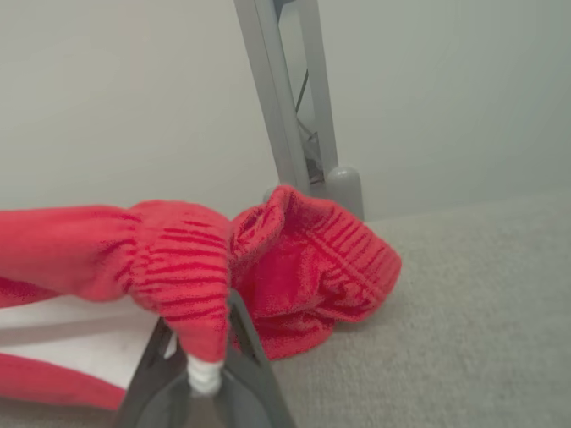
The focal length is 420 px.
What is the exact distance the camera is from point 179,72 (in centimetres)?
43.9

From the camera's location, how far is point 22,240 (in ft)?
0.324

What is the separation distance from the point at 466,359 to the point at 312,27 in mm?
355

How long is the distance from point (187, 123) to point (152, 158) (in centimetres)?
6.2

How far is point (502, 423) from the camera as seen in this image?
0.136 metres

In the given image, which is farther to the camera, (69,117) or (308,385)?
(69,117)

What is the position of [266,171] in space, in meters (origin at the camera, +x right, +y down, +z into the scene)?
(-0.024, -0.049, 0.503)

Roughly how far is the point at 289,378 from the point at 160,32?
37.5cm

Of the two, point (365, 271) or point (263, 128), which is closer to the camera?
point (365, 271)

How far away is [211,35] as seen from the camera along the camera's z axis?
0.422 m

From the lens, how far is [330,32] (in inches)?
17.05

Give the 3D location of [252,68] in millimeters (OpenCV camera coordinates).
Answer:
(-35, -146, 440)

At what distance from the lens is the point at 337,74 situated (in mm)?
454

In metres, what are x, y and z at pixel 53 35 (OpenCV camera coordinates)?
(-0.237, -0.187, 0.413)

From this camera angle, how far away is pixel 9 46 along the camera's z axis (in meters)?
0.417

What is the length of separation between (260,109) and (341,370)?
34.9cm

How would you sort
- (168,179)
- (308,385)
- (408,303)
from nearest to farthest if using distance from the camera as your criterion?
(308,385) → (408,303) → (168,179)

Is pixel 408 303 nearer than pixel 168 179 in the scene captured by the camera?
Yes

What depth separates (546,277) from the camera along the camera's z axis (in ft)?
0.619

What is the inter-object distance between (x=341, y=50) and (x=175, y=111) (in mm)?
178

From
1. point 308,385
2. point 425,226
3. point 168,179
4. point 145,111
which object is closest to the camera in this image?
point 308,385

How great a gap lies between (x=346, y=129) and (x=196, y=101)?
16.4 centimetres

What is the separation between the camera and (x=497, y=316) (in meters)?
0.175
